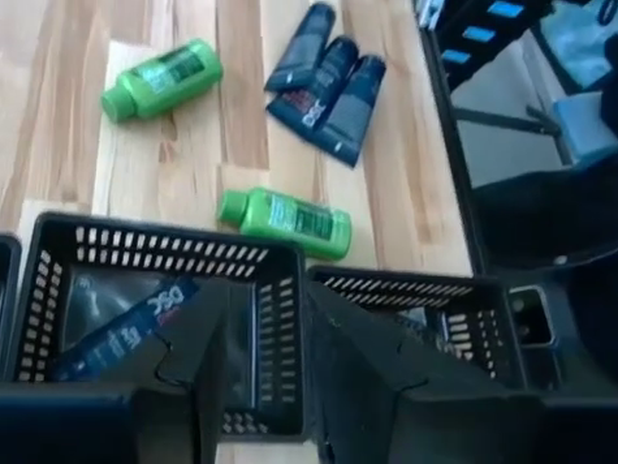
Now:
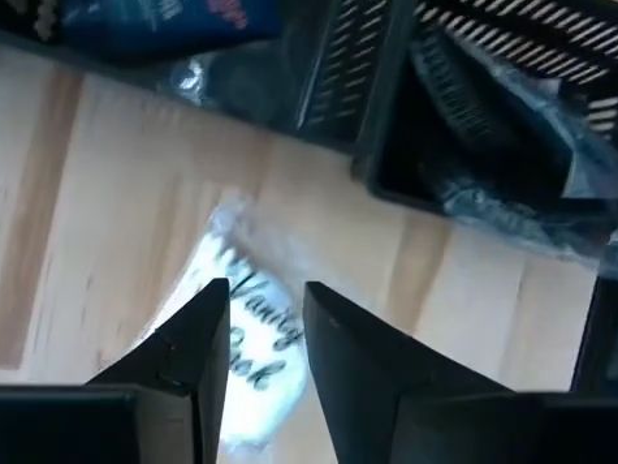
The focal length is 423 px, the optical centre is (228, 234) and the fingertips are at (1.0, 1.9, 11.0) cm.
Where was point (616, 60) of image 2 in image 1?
[452, 296]
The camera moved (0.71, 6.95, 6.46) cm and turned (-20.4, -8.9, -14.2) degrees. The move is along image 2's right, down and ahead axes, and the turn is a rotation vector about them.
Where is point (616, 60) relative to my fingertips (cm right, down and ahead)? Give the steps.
Match in image 1: (452, 296)
Lens distortion: small
With the camera's turn undone = (452, 296) rotated by (20.4, 8.9, 14.2) degrees = (535, 211)
Parallax in y = 211 - 60 = 151 px
Pixels from centre = 211 - 234 = -23 px
Depth = (focal length × move down - pixels from centre × move ahead) / parallax = (423 × 6.95 - (-23) × 6.46) / 151 = (2939.85 - (-148.58)) / 151 = 3088.43 / 151 = 20.5 cm
Right of the camera ≈ 19.0 cm
Down from the camera ≈ -8.5 cm
Offset = (right, down, depth) - fingertips = (19.0, -8.5, 20.5) - (1.0, 1.9, 11.0) = (18.0, -10.4, 9.5) cm
Between the fingers? no
